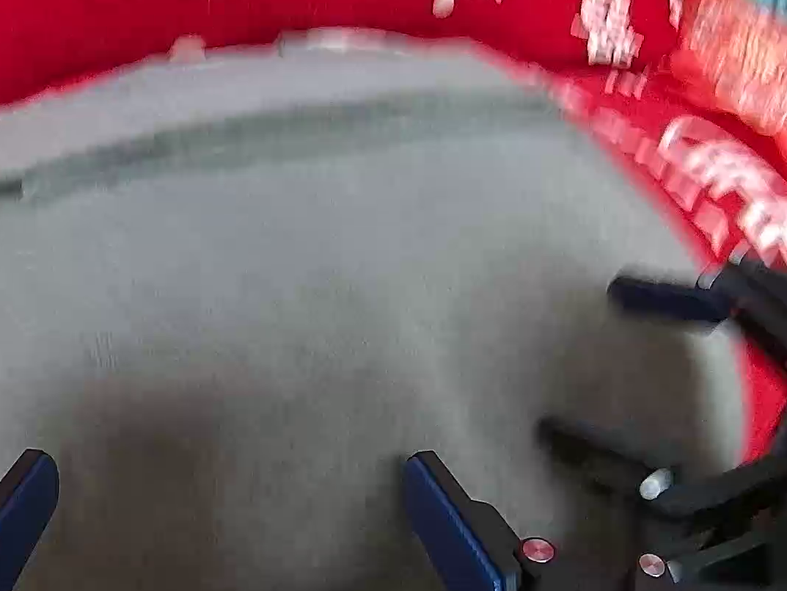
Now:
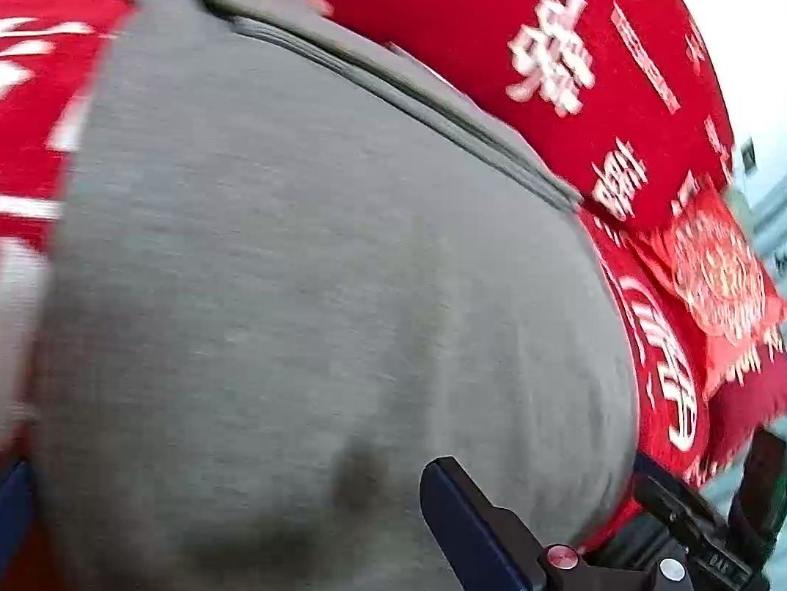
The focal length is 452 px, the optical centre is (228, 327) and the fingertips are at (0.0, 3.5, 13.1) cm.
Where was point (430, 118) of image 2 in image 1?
[280, 147]
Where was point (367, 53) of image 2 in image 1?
[171, 122]
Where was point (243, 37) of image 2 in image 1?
[30, 205]
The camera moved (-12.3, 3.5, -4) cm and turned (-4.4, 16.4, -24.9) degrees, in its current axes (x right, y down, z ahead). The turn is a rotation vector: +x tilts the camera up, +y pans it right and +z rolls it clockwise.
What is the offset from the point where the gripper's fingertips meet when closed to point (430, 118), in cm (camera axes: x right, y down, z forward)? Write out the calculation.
In image 1: (280, 147)
Lens distortion: too large to triangulate
Depth ≈ 25.0 cm
Right of the camera ≈ 13.1 cm
Down from the camera ≈ -13.6 cm
From the fingertips = (right, down, depth) - fingertips = (13.1, -13.6, 25.0) - (0.0, 3.5, 13.1) = (13.1, -17.1, 11.9) cm
Would closing now pinch that exact spot? no
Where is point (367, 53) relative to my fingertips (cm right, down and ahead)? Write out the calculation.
In image 1: (171, 122)
Lens distortion: too large to triangulate
Depth ≈ 23.5 cm
Right of the camera ≈ 8.6 cm
Down from the camera ≈ -17.1 cm
From the fingertips = (right, down, depth) - fingertips = (8.6, -17.1, 23.5) - (0.0, 3.5, 13.1) = (8.6, -20.6, 10.4) cm
Would closing now pinch that exact spot? no
